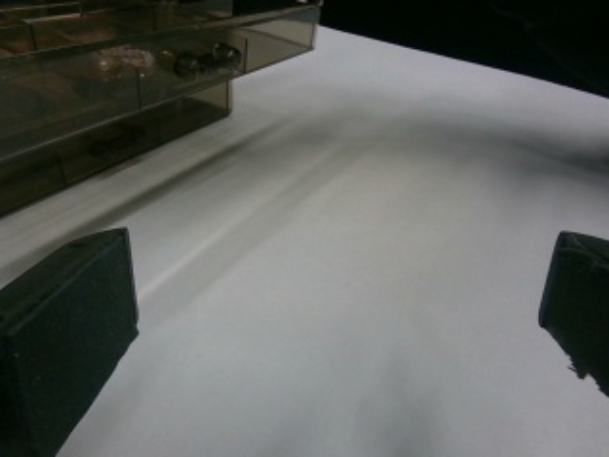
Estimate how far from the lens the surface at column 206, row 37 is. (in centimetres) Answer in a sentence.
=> It's 18.5 cm away.
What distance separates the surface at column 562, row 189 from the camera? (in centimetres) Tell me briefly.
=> About 30.6 cm from the camera.
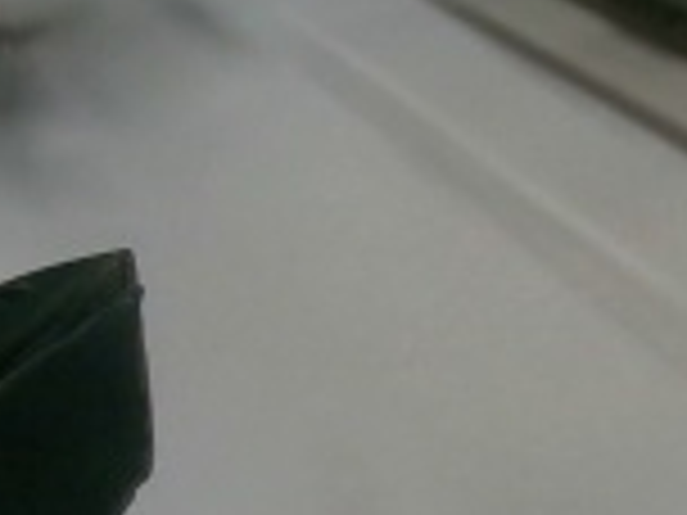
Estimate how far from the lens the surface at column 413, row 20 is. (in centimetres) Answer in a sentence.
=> It's 40.8 cm away.
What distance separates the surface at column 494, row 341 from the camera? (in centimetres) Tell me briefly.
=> About 25.2 cm from the camera.
